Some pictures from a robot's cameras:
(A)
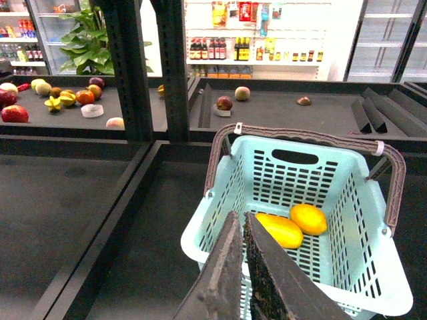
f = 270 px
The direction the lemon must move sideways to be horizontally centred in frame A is left.
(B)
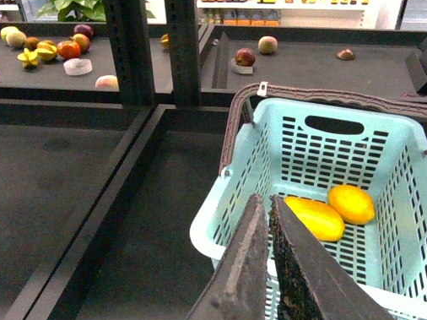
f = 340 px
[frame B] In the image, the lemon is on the right.
